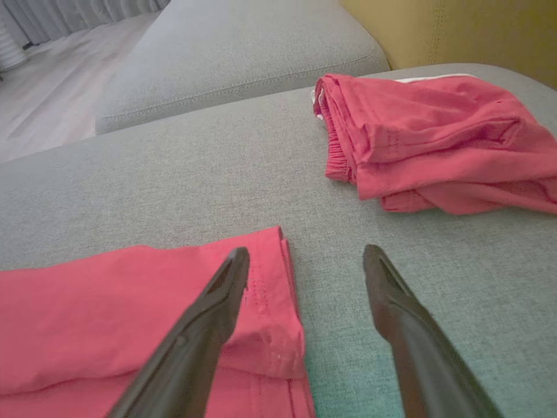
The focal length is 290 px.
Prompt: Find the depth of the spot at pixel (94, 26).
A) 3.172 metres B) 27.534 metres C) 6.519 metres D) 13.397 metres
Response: A) 3.172 metres

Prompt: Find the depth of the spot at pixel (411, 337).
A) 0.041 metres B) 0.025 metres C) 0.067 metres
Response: C) 0.067 metres

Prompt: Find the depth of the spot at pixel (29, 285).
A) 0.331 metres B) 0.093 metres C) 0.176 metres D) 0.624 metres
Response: C) 0.176 metres

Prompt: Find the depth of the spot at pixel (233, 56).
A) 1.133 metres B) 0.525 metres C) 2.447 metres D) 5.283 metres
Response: B) 0.525 metres

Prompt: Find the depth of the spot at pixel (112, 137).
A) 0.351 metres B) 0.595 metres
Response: A) 0.351 metres

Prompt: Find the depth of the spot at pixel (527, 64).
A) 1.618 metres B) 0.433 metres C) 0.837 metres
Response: B) 0.433 metres

